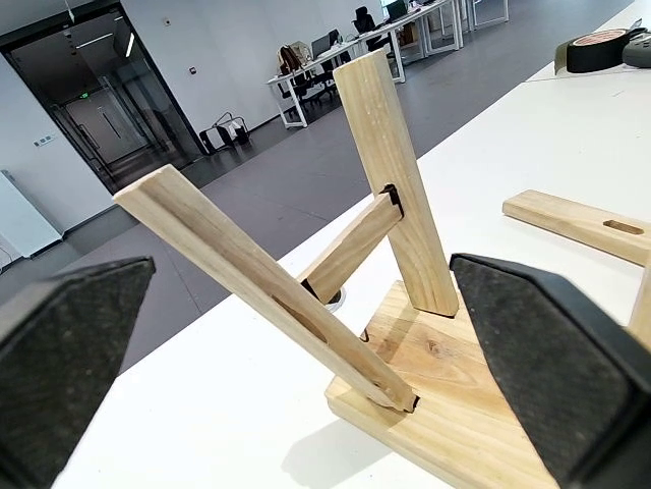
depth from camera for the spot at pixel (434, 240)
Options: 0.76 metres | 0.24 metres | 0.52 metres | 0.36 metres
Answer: 0.24 metres
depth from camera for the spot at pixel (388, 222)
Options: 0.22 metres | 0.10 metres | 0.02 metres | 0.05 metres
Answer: 0.22 metres
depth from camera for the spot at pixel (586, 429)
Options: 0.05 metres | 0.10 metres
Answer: 0.05 metres
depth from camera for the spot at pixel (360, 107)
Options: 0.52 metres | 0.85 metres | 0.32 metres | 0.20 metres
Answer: 0.20 metres
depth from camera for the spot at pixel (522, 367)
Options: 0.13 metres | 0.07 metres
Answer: 0.07 metres
